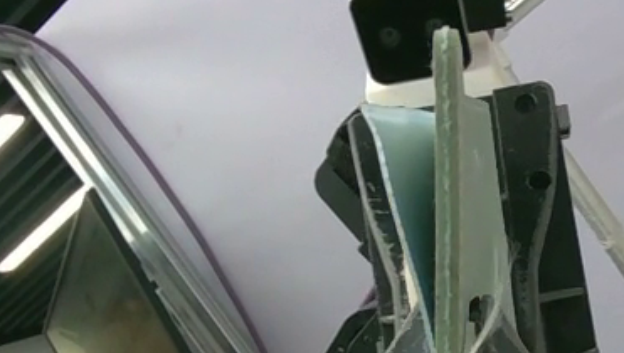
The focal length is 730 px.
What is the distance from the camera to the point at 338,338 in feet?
1.239

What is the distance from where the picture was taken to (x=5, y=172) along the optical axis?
11.733 feet

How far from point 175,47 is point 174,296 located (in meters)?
0.260

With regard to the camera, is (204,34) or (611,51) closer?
(611,51)

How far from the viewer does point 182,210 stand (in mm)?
827

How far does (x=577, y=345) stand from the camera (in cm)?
23.4

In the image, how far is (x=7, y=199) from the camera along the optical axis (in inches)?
148.73

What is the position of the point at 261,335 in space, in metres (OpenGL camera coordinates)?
(-0.050, -0.170, -0.791)

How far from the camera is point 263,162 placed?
780 mm

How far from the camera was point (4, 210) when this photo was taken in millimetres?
3842

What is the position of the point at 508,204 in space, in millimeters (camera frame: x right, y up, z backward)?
(64, -9, -230)

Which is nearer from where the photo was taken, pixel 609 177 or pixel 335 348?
pixel 335 348

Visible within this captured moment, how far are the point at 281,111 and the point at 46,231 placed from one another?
3.803 m

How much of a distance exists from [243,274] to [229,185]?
3.75 inches

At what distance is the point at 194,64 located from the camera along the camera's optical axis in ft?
2.644

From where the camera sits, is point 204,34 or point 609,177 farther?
point 204,34

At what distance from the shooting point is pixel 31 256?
442.1 centimetres

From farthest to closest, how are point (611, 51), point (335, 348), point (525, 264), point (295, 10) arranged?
point (295, 10)
point (611, 51)
point (335, 348)
point (525, 264)

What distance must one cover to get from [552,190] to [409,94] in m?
0.082

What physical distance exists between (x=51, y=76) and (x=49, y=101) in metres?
0.033

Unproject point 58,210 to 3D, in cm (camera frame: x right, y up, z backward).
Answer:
(-130.1, -19.3, -418.5)

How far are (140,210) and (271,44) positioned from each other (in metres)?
0.228

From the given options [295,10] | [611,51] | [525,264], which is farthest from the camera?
[295,10]
